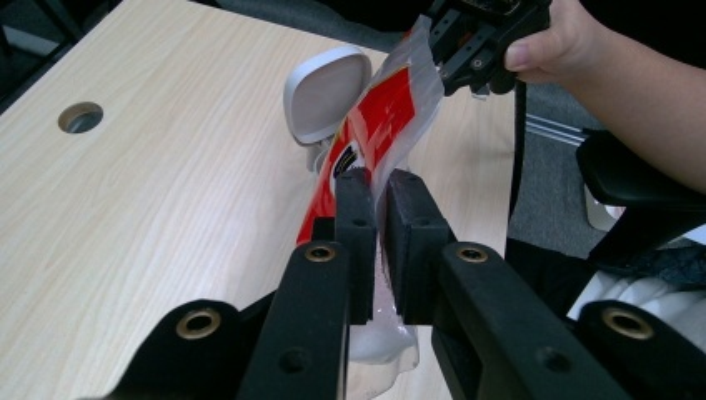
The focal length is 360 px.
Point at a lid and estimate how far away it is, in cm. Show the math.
Location: (327, 82)
Edge pixels: (291, 134), (350, 47)
Size in pixels = sqrt((350 - 291)**2 + (134 - 47)**2) = 105 px
True size ~ 7.9 cm
Depth = focal length * true size / size in pixels = 360 * 7.9 / 105 = 27.1 cm
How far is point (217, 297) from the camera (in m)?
0.343
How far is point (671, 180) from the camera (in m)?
0.370
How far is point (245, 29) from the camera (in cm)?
52.7
